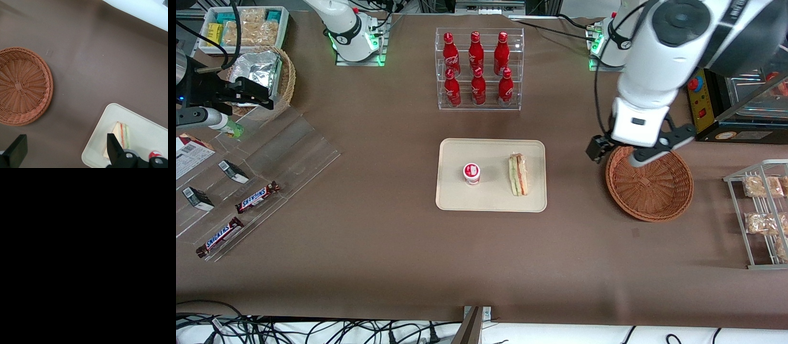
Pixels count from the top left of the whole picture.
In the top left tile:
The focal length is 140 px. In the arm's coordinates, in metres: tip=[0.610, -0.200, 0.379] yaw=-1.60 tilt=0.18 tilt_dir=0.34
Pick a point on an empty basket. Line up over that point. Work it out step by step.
Empty basket: at (15, 85)
Where the gripper would land: (79, 99)
Gap right in the picture: about -0.253 m
Gap up in the picture: about 0.057 m
Picture right, in the arm's axes = (cos(yaw), sin(yaw)) = (cos(-1.60), sin(-1.60)) = (-0.029, -1.000)
Picture up, in the arm's axes = (-sin(yaw), cos(yaw)) = (1.000, -0.029)
Move = gap right * picture right + gap up * picture up = -0.253 * (-0.029, -1.000) + 0.057 * (1.000, -0.029) = (0.064, 0.251) m
New position = tip + move = (0.610, -0.200) + (0.064, 0.251) = (0.674, 0.051) m
Length of the move = sqrt(0.064^2 + 0.251^2) = 0.259 m
Lined up before moving (within 0.02 m)? 0.259 >= 0.02, so no
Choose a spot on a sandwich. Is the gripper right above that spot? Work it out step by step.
Sandwich: at (119, 135)
Where the gripper would land: (79, 99)
Gap right in the picture: about 0.148 m
Gap up in the picture: about -0.127 m
Picture right, in the arm's axes = (cos(yaw), sin(yaw)) = (cos(-1.60), sin(-1.60)) = (-0.029, -1.000)
Picture up, in the arm's axes = (-sin(yaw), cos(yaw)) = (1.000, -0.029)
Move = gap right * picture right + gap up * picture up = 0.148 * (-0.029, -1.000) + (-0.127) * (1.000, -0.029) = (-0.131, -0.144) m
New position = tip + move = (0.610, -0.200) + (-0.131, -0.144) = (0.479, -0.344) m
Length of the move = sqrt((-0.131)^2 + (-0.144)^2) = 0.195 m
Lined up (within 0.02 m)? 0.195 >= 0.02, so no
